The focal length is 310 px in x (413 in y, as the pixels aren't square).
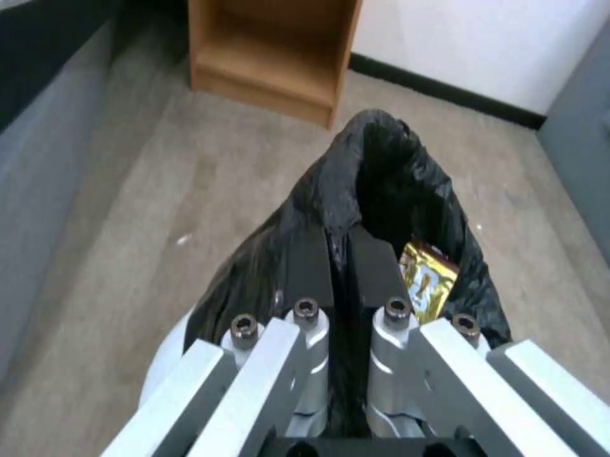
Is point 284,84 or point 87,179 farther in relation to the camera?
point 284,84

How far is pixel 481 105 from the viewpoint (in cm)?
116.5

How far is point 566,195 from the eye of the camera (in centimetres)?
100.8

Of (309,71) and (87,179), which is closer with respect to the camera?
(87,179)

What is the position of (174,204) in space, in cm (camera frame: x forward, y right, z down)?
(63.4, -27.1, -4.2)

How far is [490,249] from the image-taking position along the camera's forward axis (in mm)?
780

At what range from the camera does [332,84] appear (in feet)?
2.961

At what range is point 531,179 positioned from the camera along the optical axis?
101.1 cm

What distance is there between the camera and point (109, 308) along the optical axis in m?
0.497

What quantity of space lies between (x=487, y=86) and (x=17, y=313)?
1.359m

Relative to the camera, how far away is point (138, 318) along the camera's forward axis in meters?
0.498

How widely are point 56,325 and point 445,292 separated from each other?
53.9cm

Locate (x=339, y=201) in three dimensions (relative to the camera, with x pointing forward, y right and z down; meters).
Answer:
(0.122, 0.012, -0.009)

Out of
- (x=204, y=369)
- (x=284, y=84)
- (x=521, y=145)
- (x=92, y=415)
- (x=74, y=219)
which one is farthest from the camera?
(x=521, y=145)

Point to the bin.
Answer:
(406,197)

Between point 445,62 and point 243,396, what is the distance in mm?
1238

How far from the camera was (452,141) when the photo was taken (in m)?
1.022

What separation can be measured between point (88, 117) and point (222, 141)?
277mm
